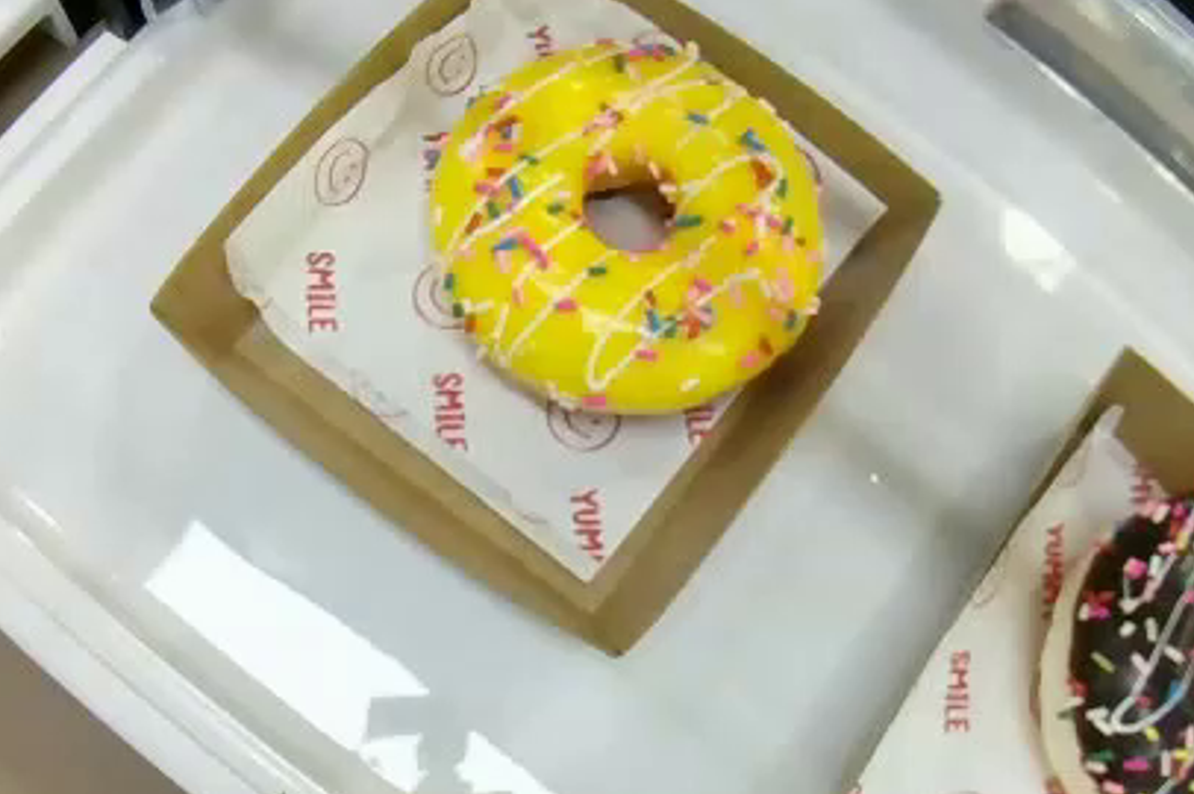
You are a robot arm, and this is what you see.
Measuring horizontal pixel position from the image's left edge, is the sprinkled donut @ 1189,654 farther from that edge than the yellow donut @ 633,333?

yes

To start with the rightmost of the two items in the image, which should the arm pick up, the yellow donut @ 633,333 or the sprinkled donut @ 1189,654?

the sprinkled donut

